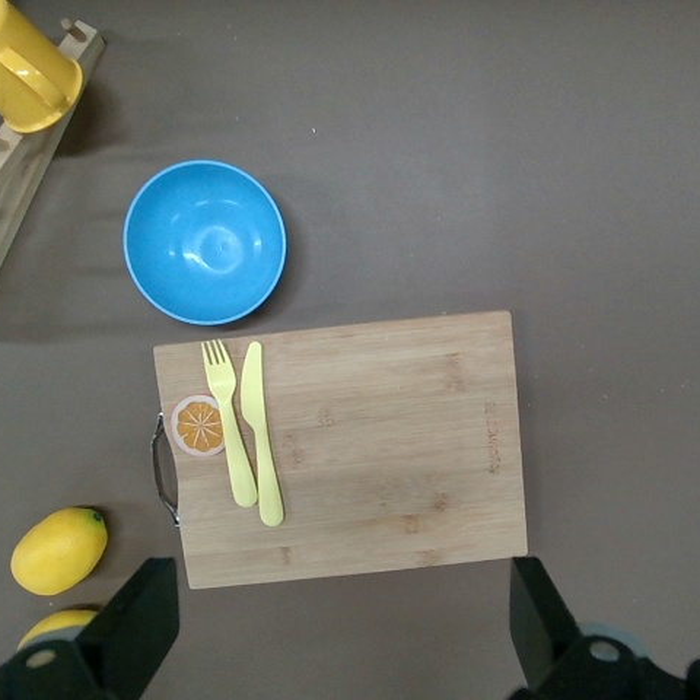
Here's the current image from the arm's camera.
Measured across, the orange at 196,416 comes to 4.7 cm.
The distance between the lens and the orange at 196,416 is 52.0 cm.
